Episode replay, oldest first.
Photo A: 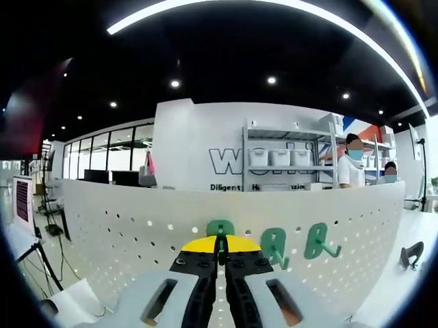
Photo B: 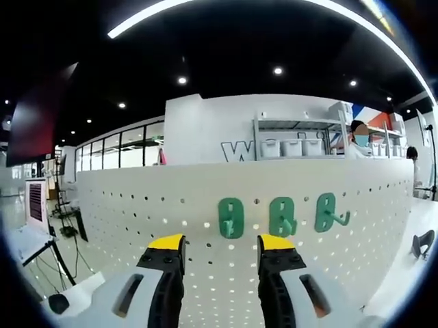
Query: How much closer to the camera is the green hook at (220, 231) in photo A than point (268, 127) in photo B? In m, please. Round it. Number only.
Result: 2.2
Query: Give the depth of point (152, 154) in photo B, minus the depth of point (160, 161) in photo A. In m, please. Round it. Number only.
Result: 0.9
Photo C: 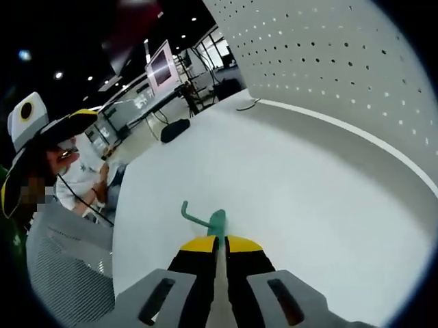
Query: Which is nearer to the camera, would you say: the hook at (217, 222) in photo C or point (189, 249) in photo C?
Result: point (189, 249) in photo C
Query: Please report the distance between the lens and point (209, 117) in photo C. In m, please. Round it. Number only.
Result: 0.4
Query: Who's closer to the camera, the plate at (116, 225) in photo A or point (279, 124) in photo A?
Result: plate at (116, 225) in photo A
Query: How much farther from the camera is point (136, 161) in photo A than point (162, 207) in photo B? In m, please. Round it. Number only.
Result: 3.1
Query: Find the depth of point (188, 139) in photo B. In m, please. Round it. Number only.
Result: 2.5
